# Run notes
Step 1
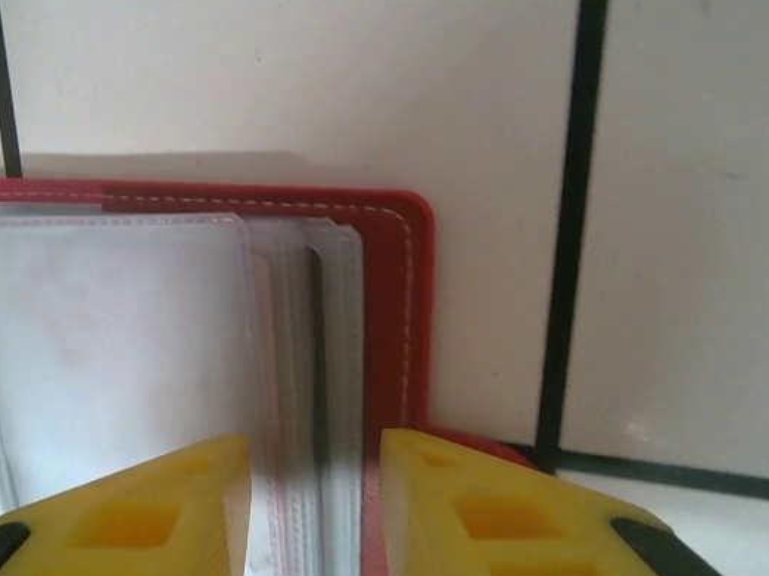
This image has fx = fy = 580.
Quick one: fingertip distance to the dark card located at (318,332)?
21 millimeters
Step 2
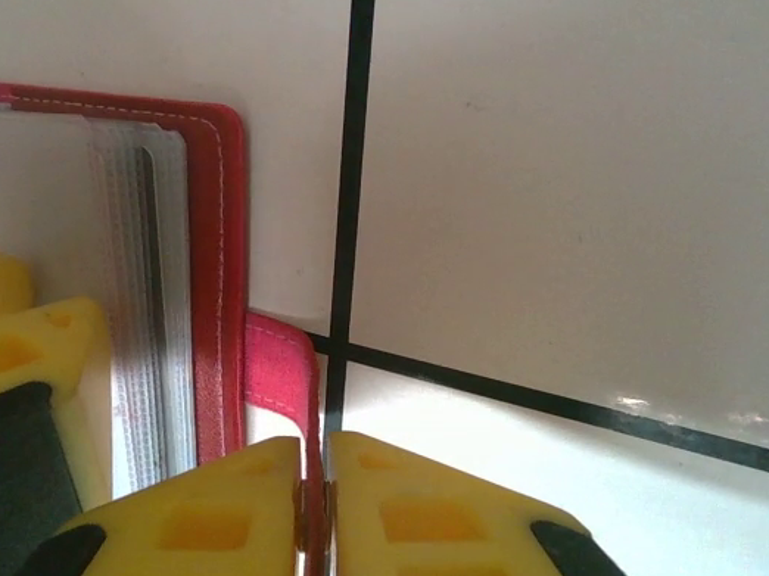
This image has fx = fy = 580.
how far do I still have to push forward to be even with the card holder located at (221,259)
33 millimeters
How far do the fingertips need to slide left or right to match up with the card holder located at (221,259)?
18 millimeters to the left
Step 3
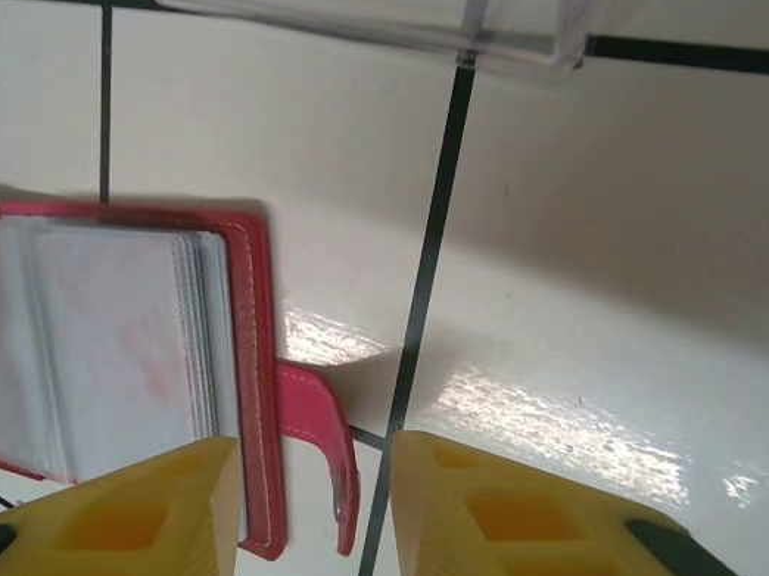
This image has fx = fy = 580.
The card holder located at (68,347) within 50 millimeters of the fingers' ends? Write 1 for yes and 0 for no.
0
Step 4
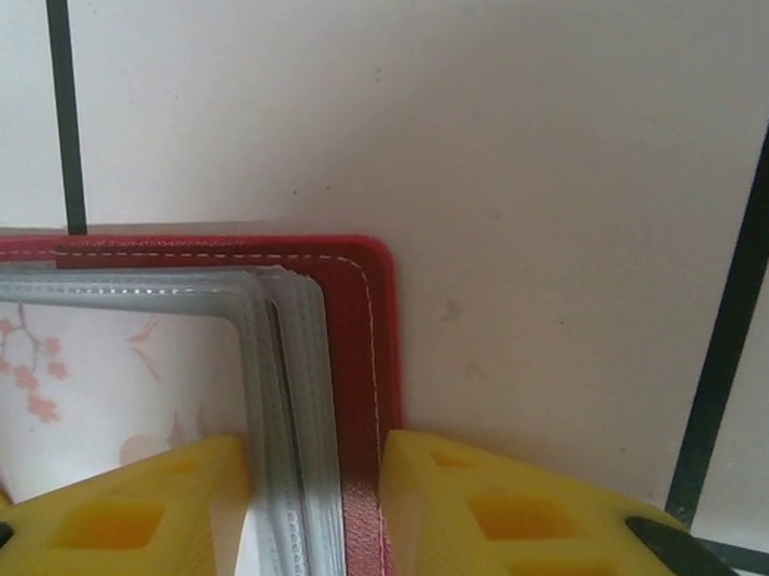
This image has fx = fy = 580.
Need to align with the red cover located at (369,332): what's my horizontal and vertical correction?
8 millimeters to the right and 22 millimeters up
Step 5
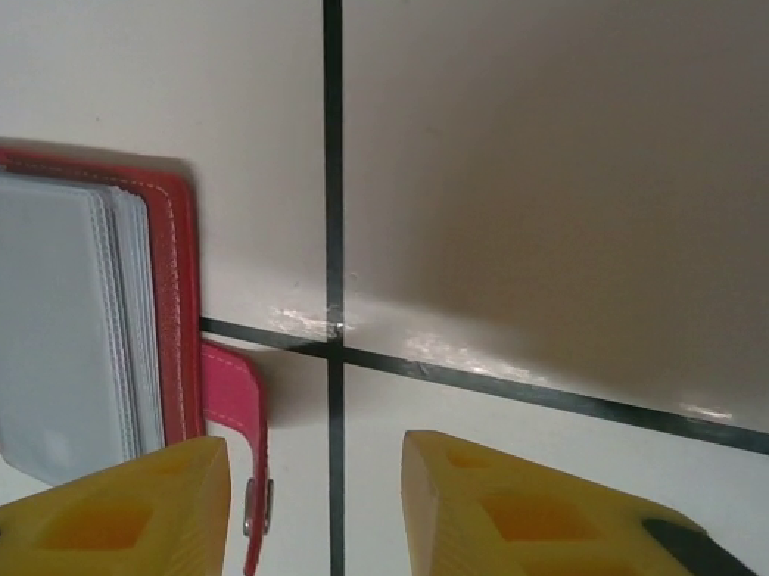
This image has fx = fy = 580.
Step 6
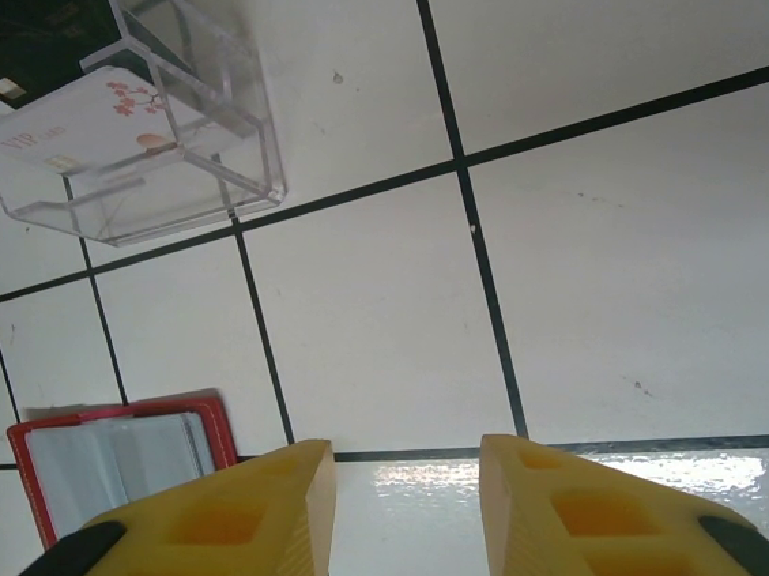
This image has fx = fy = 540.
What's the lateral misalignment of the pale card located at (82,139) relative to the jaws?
121 millimeters to the left
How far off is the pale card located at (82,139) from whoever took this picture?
202 millimeters
